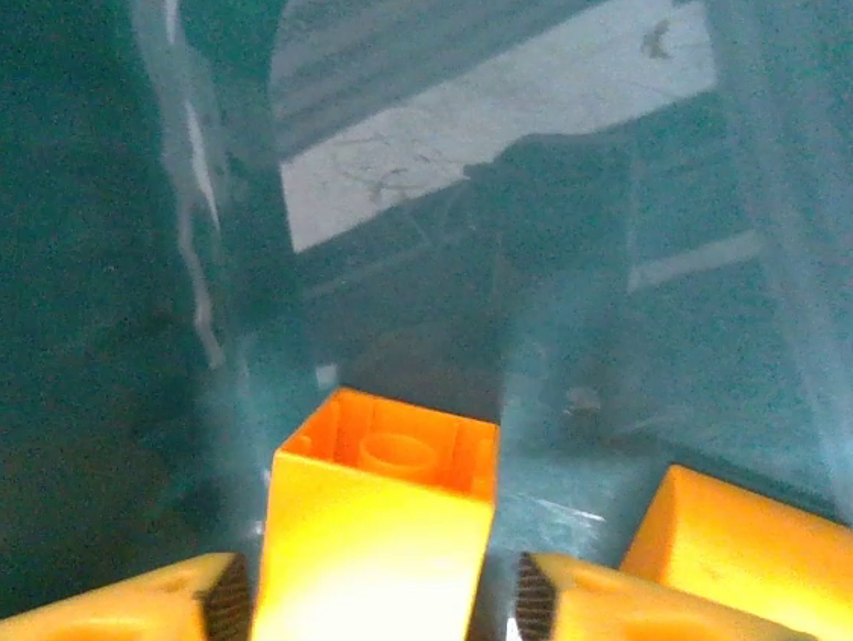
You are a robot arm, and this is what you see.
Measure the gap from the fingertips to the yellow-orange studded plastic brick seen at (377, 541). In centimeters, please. Looks like 1.0 centimeters.
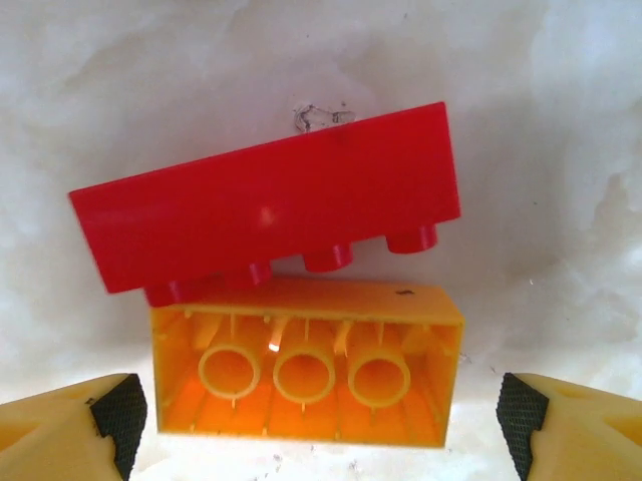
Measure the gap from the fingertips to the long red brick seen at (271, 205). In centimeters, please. Looks like 5.1 centimeters.
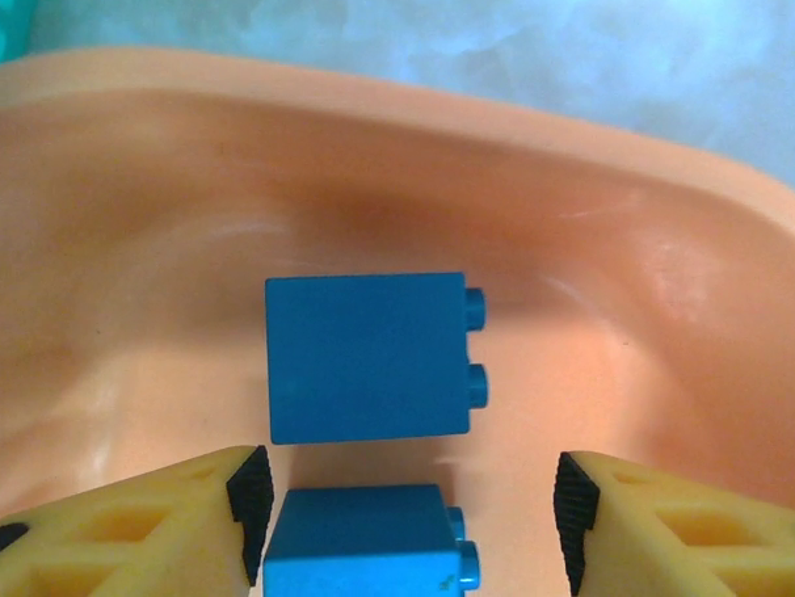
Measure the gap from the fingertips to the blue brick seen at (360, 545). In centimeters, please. Looks like 2.1 centimeters.
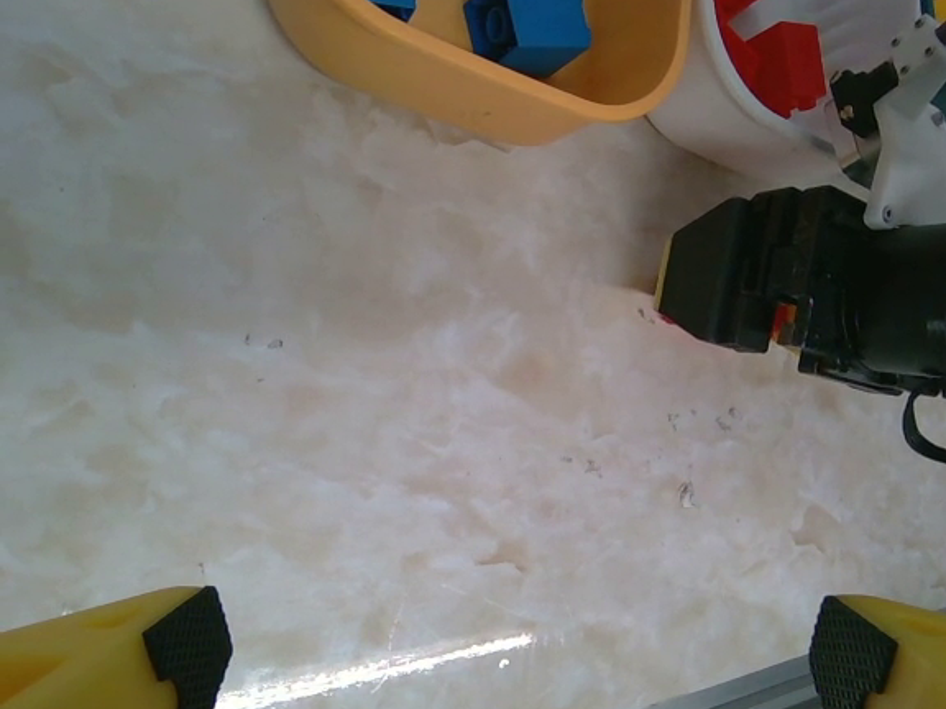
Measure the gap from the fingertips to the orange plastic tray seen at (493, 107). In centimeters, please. Looks like 20.1 centimeters.
